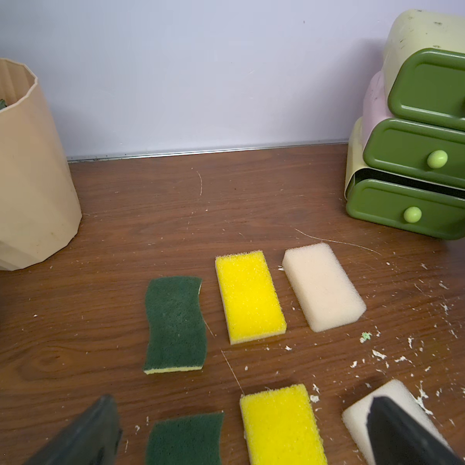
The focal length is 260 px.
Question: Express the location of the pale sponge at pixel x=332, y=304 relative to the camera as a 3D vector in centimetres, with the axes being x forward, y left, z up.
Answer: (33.3, -11.7, -6.3)

